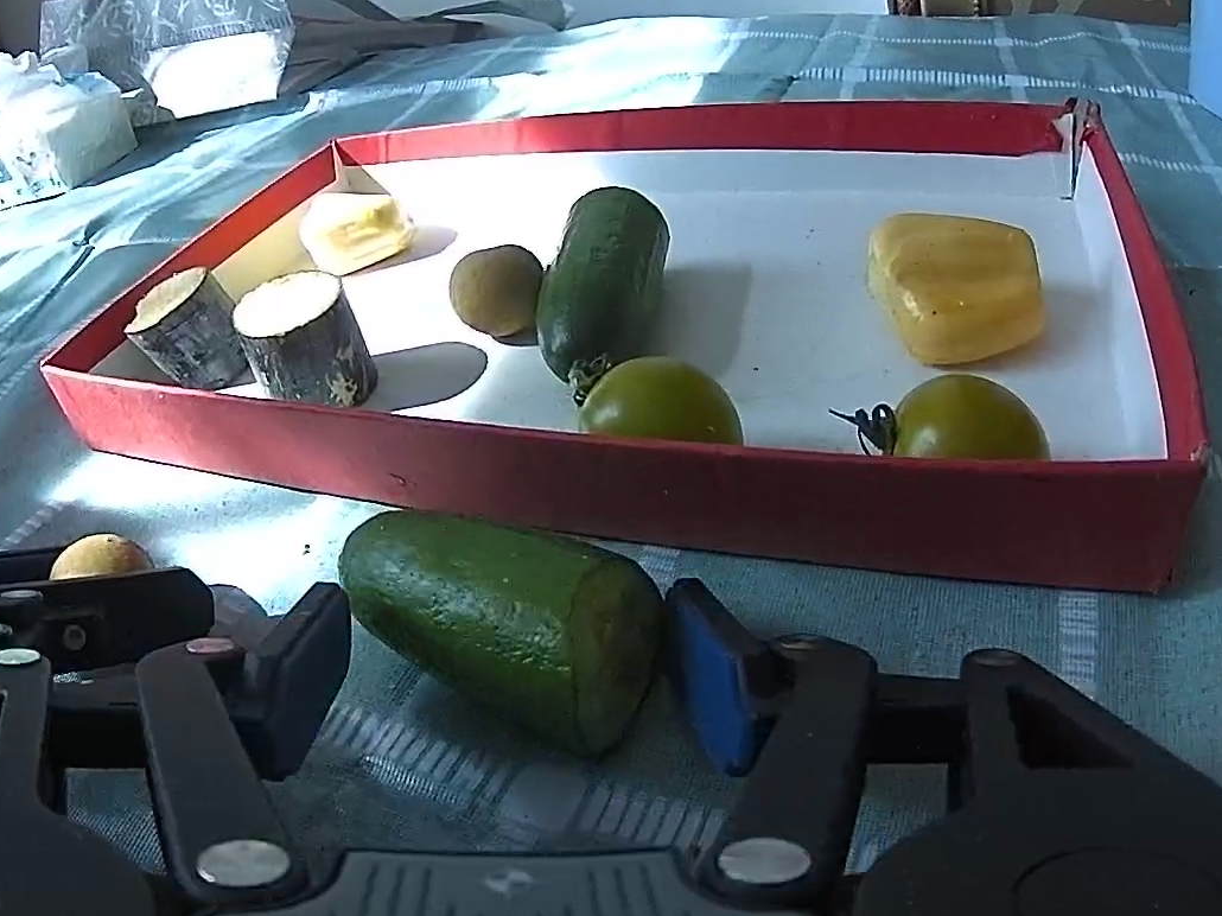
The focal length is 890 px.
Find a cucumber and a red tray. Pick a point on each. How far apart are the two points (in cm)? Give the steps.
Cucumber: at (536, 625), depth ≈ 12.2 cm
Red tray: at (1103, 519), depth ≈ 13.3 cm
Offset in the image plane ≈ 10.4 cm
Depth offset = 13.3 − 12.2 = 1.1 cm
Total distance = √(offset in the image plane² + depth offset²) = √(10.4² + 1.1²) = 10.5 cm
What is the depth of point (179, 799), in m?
0.065
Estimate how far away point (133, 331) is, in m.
0.273
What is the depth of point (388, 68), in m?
0.656
